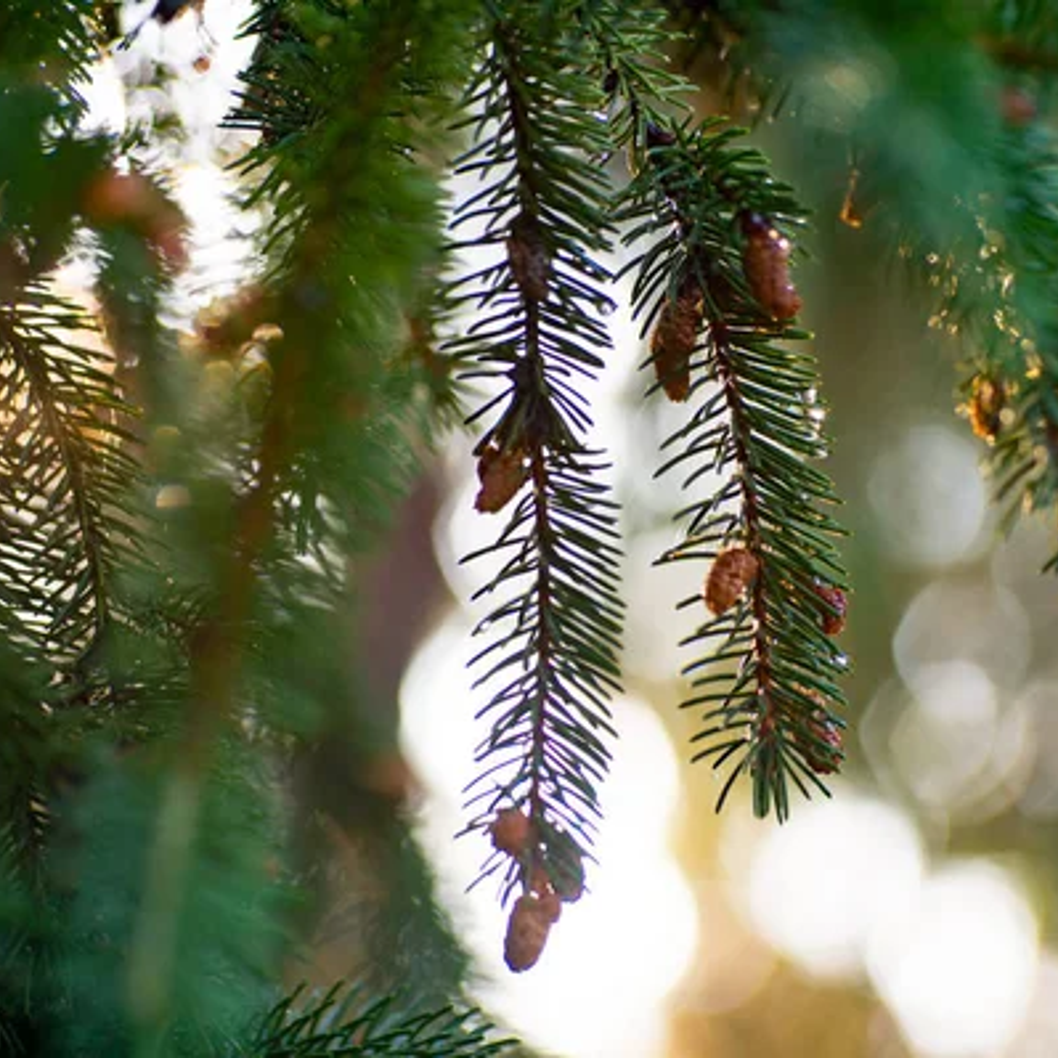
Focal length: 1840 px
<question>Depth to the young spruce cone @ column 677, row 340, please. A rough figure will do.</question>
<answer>0.38 m.</answer>
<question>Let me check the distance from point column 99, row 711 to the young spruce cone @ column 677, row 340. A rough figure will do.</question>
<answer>0.15 m.</answer>
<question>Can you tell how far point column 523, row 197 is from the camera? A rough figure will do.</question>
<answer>0.37 m.</answer>
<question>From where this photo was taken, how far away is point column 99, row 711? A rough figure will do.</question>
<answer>0.39 m.</answer>
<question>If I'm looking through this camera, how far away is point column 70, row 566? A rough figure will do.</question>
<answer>0.42 m.</answer>
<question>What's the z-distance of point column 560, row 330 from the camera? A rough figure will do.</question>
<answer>0.37 m.</answer>
